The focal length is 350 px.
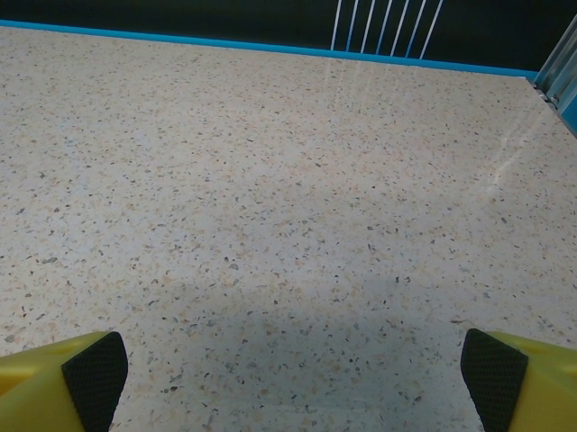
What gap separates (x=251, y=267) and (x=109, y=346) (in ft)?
0.388

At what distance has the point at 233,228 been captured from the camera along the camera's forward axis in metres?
0.220

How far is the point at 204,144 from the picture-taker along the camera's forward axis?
0.271 meters

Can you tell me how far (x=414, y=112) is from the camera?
32.7cm

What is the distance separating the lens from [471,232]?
0.235 meters

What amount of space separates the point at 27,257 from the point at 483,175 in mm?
314

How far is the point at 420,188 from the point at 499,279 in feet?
0.269

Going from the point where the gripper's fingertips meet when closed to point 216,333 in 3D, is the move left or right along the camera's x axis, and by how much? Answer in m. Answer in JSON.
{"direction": "left", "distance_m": 0.038}

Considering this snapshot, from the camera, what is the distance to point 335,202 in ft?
0.795

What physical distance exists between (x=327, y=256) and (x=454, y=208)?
10.6 cm

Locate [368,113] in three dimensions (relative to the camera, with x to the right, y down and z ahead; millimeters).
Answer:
(71, -96, 319)

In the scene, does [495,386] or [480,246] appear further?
[480,246]

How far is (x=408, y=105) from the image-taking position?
33.5cm

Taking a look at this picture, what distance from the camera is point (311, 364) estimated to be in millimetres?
170

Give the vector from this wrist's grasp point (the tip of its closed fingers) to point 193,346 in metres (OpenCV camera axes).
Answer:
(-0.048, 0.027, 0.077)

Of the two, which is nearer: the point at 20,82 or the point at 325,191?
the point at 325,191

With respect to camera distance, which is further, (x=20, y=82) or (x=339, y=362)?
(x=20, y=82)

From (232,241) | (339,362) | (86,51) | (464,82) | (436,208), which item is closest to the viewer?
(339,362)

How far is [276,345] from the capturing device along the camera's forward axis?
174 millimetres

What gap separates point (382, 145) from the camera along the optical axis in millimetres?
290

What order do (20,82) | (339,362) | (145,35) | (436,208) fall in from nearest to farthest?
(339,362) → (436,208) → (20,82) → (145,35)

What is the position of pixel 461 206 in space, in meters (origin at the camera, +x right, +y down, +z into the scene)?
(0.122, -0.009, 0.251)

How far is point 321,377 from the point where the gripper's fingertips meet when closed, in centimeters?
8.5

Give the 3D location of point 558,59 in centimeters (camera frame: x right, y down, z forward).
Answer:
(30.9, -18.4, 40.2)

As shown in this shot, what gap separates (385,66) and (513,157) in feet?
0.551

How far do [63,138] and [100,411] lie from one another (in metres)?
0.242

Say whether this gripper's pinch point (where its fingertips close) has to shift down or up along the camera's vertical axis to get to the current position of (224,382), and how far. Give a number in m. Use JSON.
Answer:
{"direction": "down", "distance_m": 0.040}
